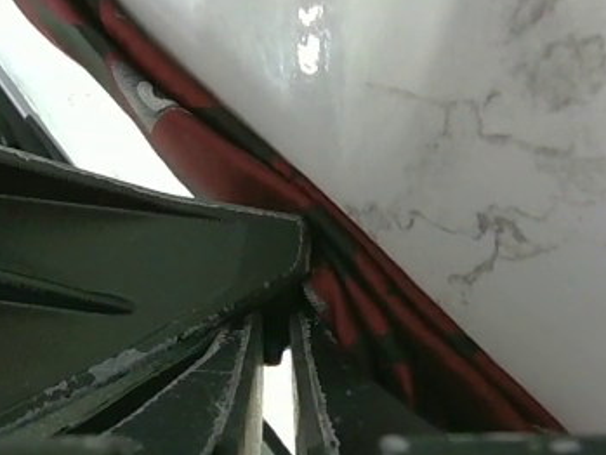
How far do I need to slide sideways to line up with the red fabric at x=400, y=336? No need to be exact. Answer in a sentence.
The arm's lateral step to align the jaws with the red fabric at x=400, y=336 is 22 millimeters to the right.
